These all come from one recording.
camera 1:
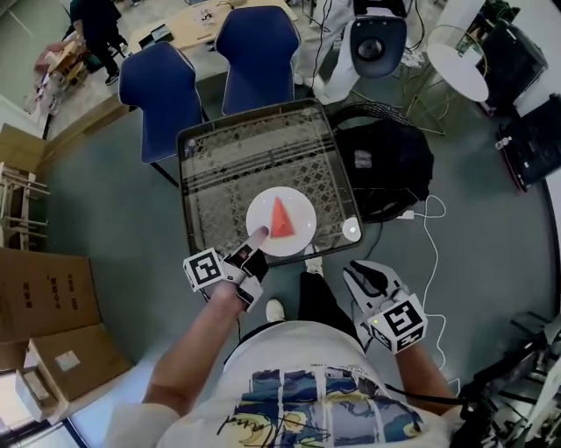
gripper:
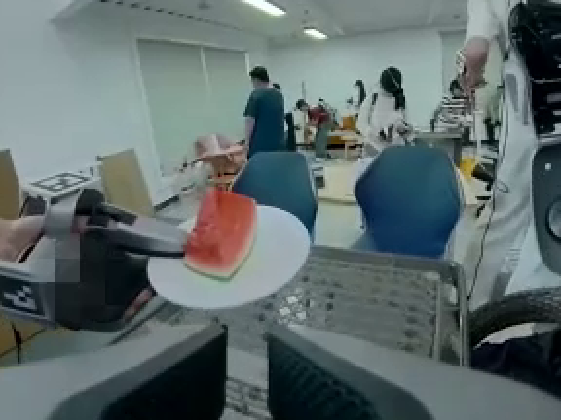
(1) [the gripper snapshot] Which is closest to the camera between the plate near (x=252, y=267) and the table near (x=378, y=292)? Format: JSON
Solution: {"estimate": "plate"}
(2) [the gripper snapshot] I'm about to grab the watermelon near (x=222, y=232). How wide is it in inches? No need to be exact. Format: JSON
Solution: {"estimate_in": 2}
